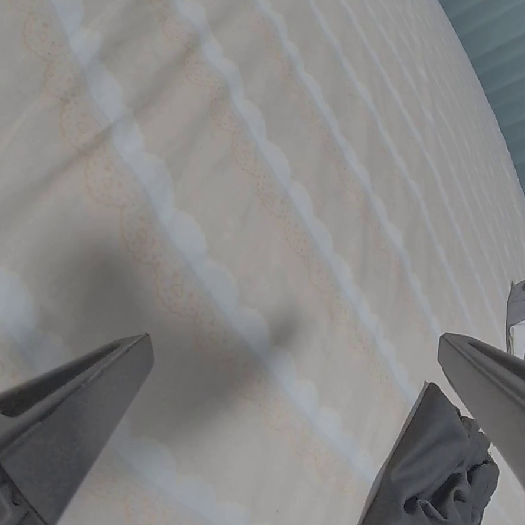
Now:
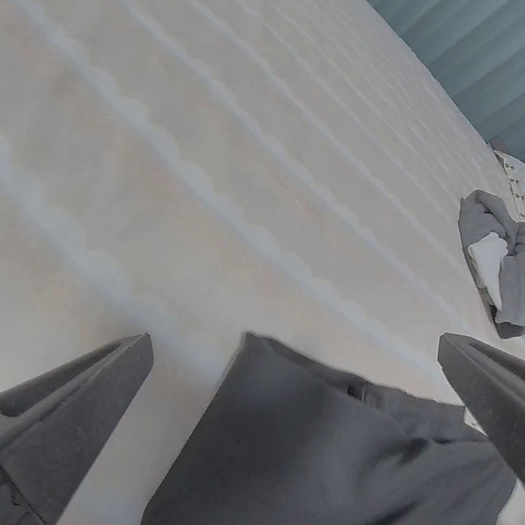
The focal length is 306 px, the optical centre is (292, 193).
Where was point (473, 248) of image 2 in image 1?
[513, 329]
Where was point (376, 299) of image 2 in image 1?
hidden
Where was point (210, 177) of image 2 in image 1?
[421, 284]
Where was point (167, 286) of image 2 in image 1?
[407, 357]
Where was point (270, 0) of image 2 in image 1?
[432, 94]
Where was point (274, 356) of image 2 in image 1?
[440, 396]
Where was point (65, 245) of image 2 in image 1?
[377, 337]
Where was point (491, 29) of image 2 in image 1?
out of view
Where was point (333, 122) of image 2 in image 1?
[463, 226]
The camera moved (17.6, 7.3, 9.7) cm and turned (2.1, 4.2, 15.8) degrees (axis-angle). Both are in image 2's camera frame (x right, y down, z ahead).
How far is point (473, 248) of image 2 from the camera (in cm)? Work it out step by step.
In image 1: (513, 329)
Lens distortion: too large to triangulate
Depth ≈ 38.0 cm
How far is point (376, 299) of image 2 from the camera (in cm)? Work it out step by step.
In image 1: hidden, so can't triangulate
Depth ≈ 23.0 cm
